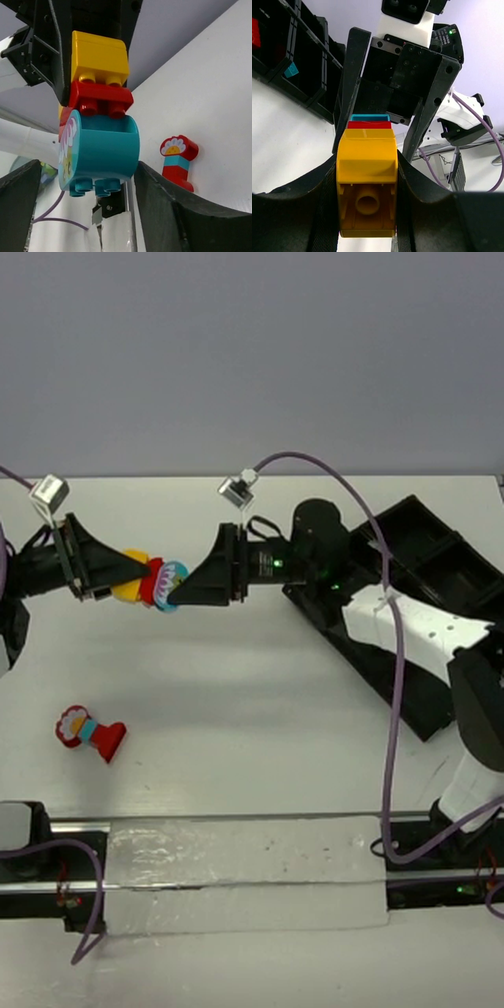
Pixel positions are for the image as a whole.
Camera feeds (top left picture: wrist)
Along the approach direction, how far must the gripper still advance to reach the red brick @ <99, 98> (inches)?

about 0.4 in

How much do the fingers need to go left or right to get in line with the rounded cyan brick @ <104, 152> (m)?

right 0.010 m

